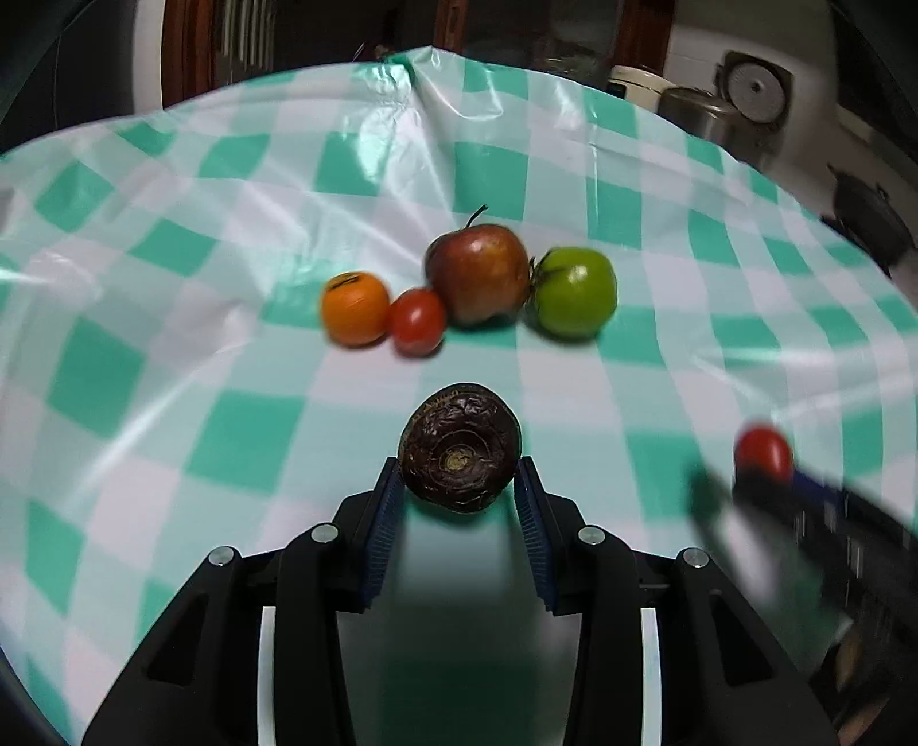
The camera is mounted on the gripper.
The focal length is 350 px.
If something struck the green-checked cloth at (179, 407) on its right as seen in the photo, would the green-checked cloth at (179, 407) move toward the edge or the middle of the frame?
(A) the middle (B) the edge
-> (B) the edge
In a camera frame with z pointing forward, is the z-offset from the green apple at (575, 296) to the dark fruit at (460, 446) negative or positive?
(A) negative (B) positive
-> (A) negative
